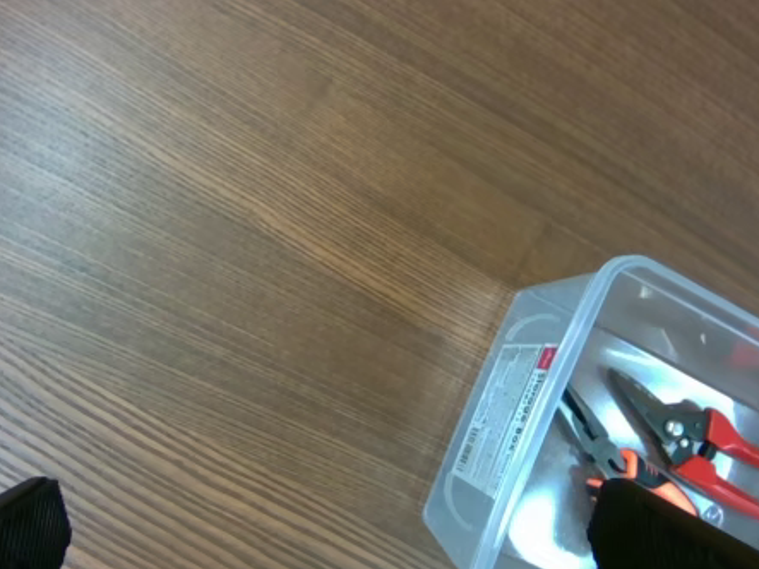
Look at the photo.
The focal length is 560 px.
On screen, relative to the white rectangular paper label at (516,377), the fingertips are lower.
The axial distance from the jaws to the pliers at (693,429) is 22.2 cm.
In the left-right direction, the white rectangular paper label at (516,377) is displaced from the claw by 9.8 cm right.
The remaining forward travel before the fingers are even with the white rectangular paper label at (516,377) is 18.0 cm.
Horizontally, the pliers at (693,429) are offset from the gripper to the right.
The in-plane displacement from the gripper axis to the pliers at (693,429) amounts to 23.8 cm right and 15.9 cm down.
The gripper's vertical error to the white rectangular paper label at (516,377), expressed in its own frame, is 9.1 cm down.
